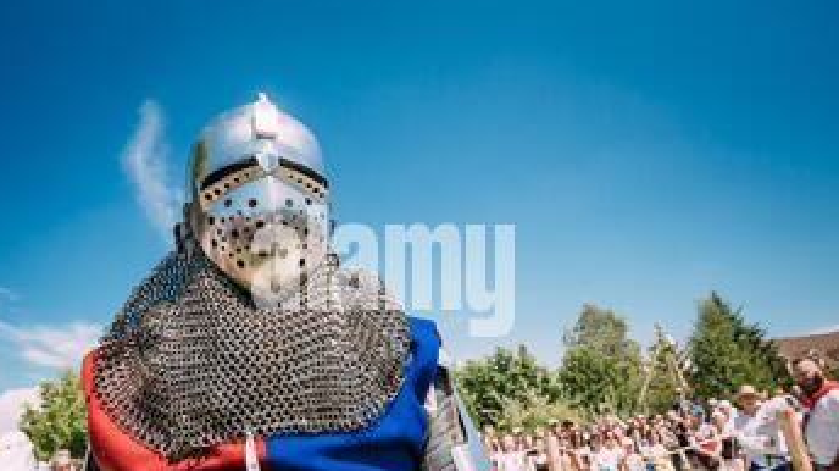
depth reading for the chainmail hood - 40.5 inches
